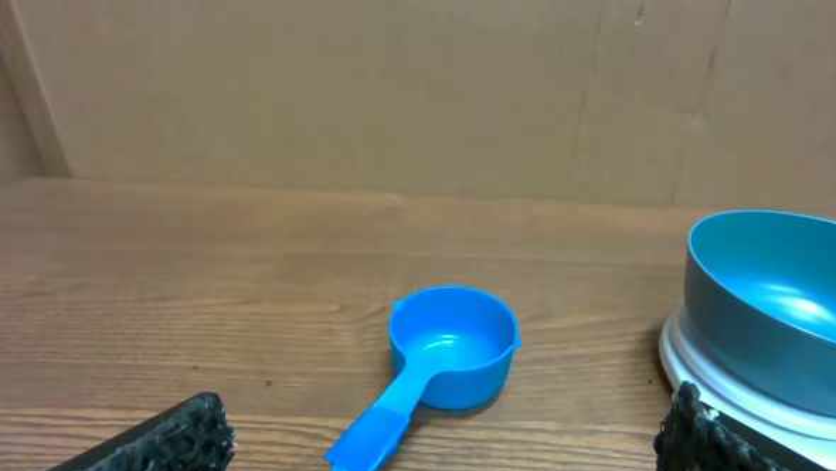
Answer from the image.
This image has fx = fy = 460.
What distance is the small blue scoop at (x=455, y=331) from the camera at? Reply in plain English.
Around 35.1 centimetres.

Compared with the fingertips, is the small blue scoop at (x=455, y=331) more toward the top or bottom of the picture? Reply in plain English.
The small blue scoop at (x=455, y=331) is closer to the top edge than the fingertips.

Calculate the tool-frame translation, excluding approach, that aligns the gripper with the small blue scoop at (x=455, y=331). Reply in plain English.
Shift 0.1 centimetres right and 13.4 centimetres down.

